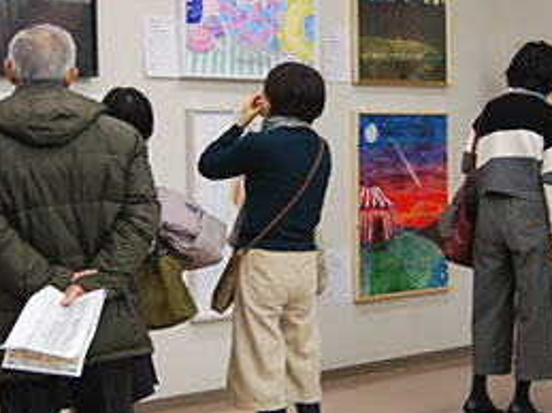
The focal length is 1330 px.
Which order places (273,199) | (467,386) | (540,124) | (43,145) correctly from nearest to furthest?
(43,145) < (273,199) < (540,124) < (467,386)

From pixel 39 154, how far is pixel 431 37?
521 cm

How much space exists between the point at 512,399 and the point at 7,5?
345cm

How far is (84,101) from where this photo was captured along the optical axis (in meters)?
4.13

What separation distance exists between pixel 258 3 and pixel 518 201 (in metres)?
2.02

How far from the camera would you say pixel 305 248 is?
536 cm

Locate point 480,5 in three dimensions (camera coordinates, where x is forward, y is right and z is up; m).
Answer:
(9.32, 1.41, 1.39)

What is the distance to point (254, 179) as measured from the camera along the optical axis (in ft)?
17.4

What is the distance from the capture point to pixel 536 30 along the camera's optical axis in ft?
30.5

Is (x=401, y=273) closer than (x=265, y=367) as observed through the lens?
No

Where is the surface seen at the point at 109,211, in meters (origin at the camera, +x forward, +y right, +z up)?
(4.13, -0.52, -0.02)

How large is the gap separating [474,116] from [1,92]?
387 cm

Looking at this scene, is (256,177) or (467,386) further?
(467,386)

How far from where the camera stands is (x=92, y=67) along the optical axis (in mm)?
6760

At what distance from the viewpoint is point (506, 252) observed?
6.75m

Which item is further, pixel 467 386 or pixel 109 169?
pixel 467 386

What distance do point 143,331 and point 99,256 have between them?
11.3 inches

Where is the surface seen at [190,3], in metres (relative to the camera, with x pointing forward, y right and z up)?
(7.26, -0.47, 1.11)

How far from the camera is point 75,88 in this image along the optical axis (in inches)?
262

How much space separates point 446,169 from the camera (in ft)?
29.5

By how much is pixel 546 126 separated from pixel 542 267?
69 cm

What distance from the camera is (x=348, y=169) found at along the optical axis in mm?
8300

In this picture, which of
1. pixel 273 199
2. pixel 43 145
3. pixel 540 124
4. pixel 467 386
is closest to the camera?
pixel 43 145
